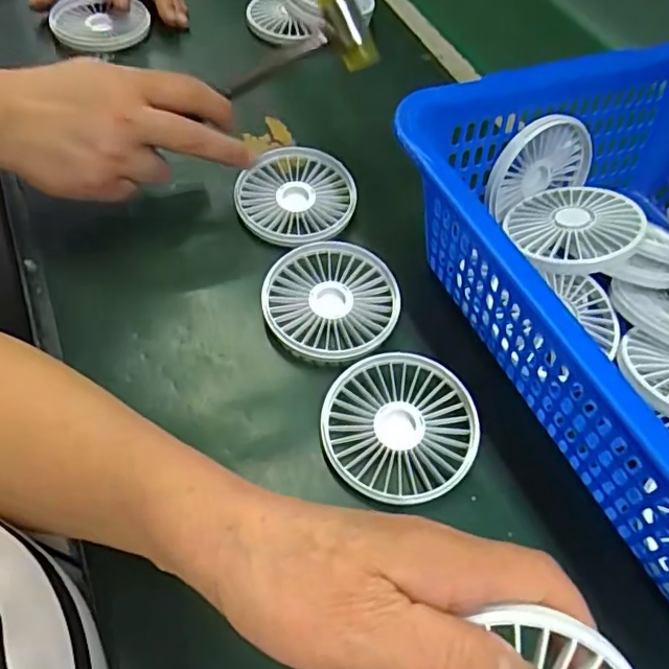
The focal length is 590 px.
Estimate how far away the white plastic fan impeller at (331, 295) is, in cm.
39.1
